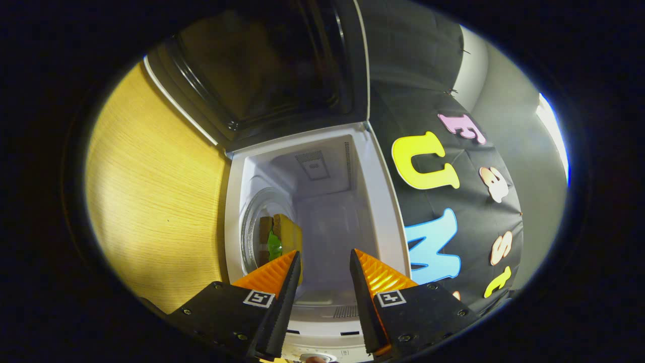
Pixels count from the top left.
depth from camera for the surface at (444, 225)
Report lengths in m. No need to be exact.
roughly 0.51 m
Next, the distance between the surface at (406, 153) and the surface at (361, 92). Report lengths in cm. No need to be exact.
roughly 61 cm
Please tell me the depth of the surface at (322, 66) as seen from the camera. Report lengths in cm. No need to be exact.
roughly 13 cm
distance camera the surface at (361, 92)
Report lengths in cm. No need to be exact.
roughly 15 cm
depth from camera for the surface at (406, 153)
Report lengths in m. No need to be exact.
roughly 0.67 m
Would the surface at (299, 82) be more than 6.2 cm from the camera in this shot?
yes
